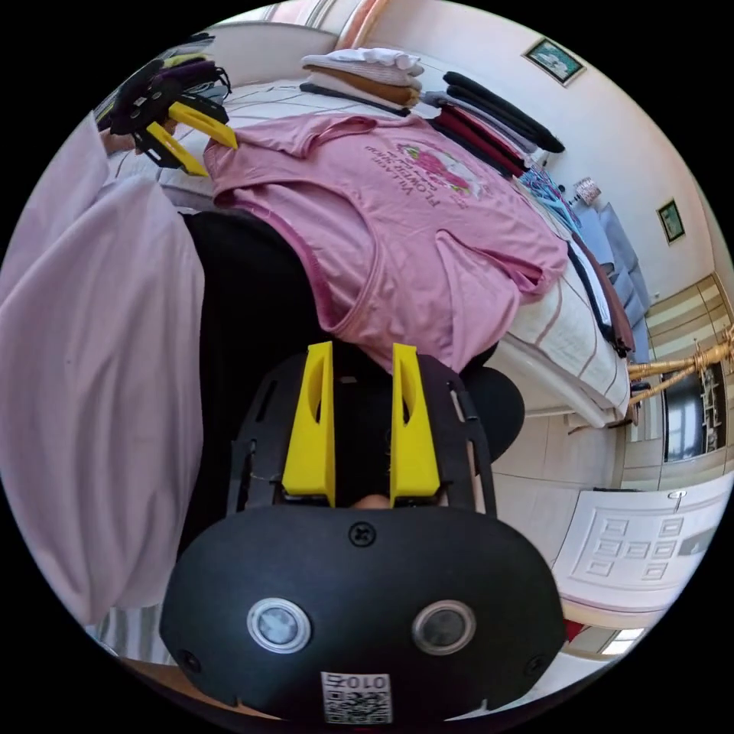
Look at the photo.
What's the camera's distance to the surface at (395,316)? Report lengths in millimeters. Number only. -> 154
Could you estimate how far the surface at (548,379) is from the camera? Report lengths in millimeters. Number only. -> 337
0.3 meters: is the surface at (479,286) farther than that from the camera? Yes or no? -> No
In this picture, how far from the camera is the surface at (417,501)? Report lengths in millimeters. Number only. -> 61
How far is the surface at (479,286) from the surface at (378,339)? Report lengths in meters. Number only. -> 0.115
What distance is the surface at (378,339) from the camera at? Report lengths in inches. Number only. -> 6.1
